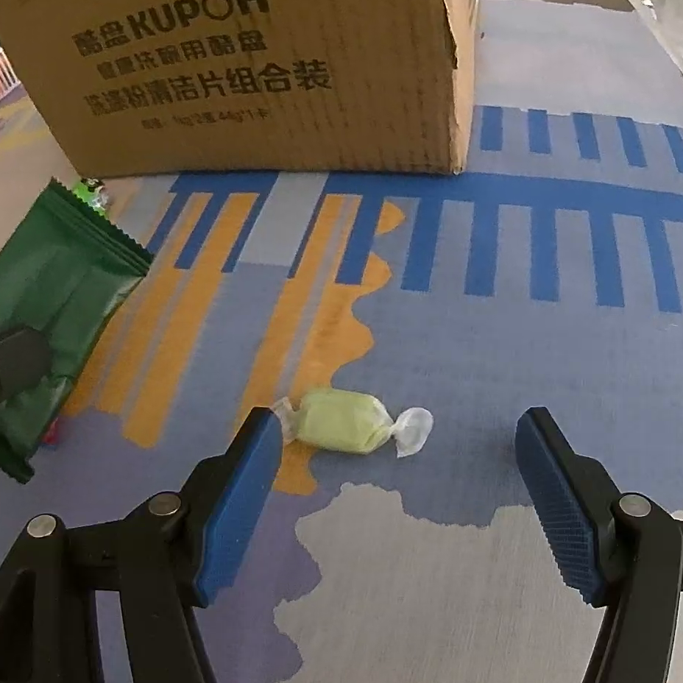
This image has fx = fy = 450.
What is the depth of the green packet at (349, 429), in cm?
12.8
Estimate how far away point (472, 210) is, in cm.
17.6
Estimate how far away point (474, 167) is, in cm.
19.1
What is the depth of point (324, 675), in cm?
9.0
